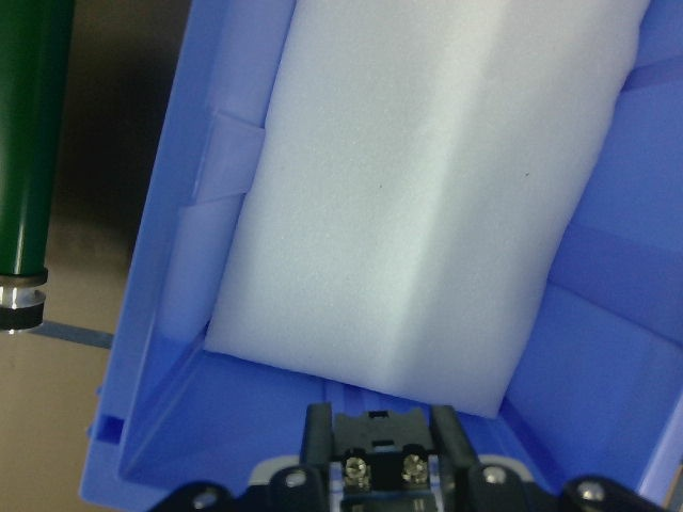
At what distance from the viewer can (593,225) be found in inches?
9.86

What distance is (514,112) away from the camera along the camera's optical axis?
25.9 cm

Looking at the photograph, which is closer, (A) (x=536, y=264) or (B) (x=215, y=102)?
(B) (x=215, y=102)

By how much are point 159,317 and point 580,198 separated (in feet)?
0.723

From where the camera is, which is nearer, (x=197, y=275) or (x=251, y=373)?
(x=197, y=275)

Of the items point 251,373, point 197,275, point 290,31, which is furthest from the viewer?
point 251,373

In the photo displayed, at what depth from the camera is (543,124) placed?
26.0 cm

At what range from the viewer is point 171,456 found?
0.640 ft

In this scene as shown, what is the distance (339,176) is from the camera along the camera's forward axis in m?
0.262

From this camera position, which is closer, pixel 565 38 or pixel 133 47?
pixel 565 38

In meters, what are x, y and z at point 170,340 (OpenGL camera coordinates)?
(-0.068, -0.033, -0.194)

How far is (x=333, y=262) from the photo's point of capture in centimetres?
27.1

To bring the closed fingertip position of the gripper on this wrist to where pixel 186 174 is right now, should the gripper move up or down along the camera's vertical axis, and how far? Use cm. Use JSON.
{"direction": "up", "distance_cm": 8.3}

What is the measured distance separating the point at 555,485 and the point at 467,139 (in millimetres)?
173

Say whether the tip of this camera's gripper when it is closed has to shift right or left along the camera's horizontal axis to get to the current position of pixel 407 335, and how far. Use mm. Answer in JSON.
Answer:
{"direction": "right", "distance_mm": 24}

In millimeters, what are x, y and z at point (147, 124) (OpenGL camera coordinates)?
(-111, 75, -282)

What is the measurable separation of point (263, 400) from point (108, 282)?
12.6cm

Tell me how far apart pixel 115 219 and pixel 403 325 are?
0.587ft

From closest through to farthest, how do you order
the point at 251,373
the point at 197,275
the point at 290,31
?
the point at 197,275 → the point at 290,31 → the point at 251,373

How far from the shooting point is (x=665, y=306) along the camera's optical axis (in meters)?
0.194

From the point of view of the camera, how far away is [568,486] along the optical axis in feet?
0.351

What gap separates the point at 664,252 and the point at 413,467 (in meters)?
0.143

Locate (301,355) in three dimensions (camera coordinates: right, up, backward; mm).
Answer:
(-24, -56, -278)

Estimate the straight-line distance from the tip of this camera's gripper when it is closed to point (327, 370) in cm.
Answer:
12.2

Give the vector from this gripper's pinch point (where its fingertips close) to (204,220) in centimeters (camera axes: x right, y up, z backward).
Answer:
(-6.3, 7.1, -2.3)

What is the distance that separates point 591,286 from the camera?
241 millimetres

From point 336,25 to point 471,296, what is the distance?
0.159 m
